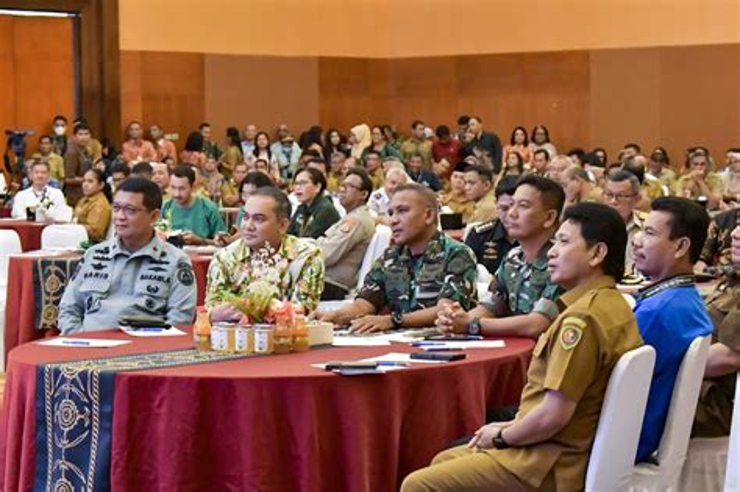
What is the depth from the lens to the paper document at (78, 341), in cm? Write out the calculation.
Edge pixels: (37, 342), (129, 341)
Real span parallel to the image plane: about 33.3 cm
Span in pixels = sqrt((129 - 37)^2 + (342 - 341)^2) = 92 px
Focal length: about 1510 px
Distance from the camera = focal length * real span / span in pixels = 1510 * 33.3 / 92 = 546.6 cm
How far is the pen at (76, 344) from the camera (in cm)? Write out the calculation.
Edge pixels: (61, 343), (91, 343)
Real span parallel to the image plane: about 10.6 cm
Span in pixels = 91 - 61 = 30 px
Distance from the camera = focal length * real span / span in pixels = 1510 * 10.6 / 30 = 533.5 cm
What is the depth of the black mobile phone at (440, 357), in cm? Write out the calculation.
Edge pixels: (409, 356), (466, 356)
Real span parallel to the image plane: about 18.6 cm
Span in pixels = 466 - 409 = 57 px
Distance from the camera = focal length * real span / span in pixels = 1510 * 18.6 / 57 = 492.7 cm
